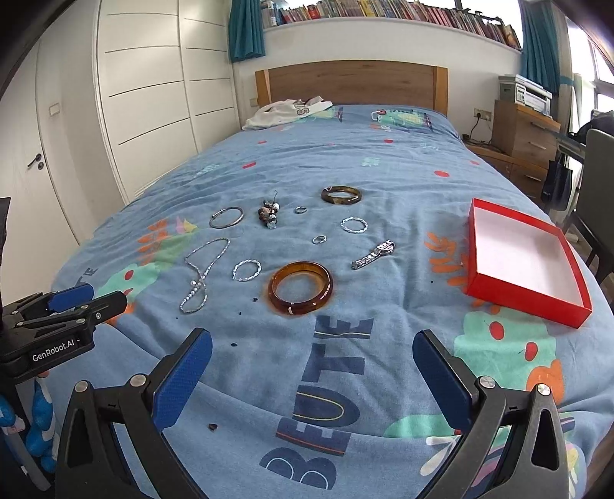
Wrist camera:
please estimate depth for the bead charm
0.411 meters
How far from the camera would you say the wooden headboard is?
1.437 meters
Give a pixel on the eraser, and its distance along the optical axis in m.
not in frame
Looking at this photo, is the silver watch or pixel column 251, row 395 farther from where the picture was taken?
the silver watch
